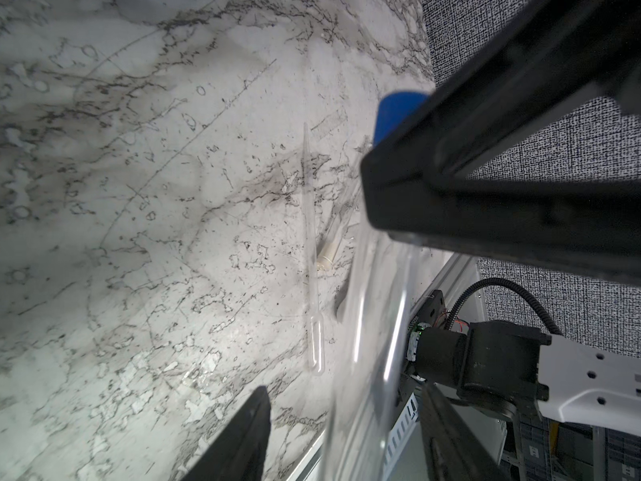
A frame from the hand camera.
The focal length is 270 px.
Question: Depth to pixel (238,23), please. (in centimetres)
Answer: 20.6cm

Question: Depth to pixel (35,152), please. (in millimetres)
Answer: 137mm

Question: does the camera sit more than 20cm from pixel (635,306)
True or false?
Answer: True

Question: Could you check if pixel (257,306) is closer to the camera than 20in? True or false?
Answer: True

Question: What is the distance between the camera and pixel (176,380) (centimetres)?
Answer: 17.0cm

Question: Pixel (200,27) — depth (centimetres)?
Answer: 18.9cm

